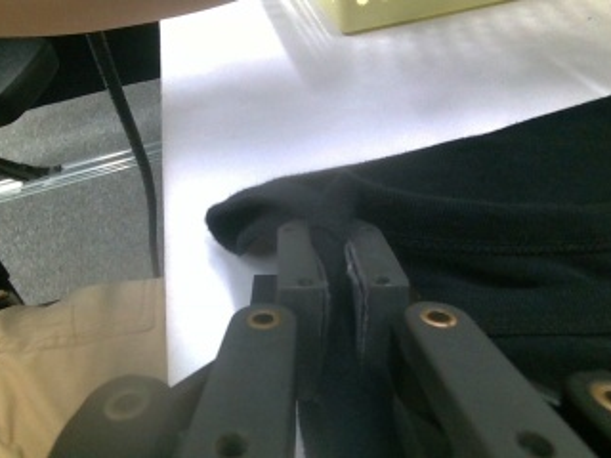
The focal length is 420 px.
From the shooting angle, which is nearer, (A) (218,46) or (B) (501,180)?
(B) (501,180)

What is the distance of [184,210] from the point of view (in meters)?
0.176

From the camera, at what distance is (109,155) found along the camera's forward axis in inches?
50.79

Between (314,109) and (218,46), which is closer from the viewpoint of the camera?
(314,109)

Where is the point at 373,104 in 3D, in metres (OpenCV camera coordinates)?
(0.034, -0.063, 0.212)

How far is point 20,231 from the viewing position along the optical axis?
3.684ft

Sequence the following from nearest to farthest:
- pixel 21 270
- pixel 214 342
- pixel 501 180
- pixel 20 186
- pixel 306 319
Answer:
1. pixel 306 319
2. pixel 214 342
3. pixel 501 180
4. pixel 21 270
5. pixel 20 186

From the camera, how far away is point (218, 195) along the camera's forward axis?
18.0cm

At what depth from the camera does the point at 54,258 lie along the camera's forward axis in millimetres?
1052

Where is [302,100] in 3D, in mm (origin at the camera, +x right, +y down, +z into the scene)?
(-2, -68, 219)

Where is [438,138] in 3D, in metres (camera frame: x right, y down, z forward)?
(0.061, -0.042, 0.192)

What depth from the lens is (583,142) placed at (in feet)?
0.593

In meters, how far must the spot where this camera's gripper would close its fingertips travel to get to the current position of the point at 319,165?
0.082

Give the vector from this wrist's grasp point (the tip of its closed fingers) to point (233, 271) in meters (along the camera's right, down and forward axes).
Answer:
(-0.031, 0.010, 0.041)

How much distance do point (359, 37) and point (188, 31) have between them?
118mm

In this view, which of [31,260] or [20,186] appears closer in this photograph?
[31,260]

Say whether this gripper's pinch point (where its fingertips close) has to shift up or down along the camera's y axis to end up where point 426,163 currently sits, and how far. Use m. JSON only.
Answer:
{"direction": "up", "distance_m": 0.034}

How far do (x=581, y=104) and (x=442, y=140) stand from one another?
66mm

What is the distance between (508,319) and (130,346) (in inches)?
9.14

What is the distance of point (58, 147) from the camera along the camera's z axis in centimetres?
134.2

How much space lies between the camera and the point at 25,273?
102.7cm

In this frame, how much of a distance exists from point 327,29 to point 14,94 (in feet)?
0.619

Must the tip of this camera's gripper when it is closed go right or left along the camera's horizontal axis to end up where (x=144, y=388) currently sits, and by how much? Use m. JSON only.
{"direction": "left", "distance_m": 0.027}

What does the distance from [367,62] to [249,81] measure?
0.068 m

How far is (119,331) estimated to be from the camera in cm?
27.3

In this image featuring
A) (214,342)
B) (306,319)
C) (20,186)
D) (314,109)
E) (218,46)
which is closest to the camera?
(306,319)

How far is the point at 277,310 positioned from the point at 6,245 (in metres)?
1.309
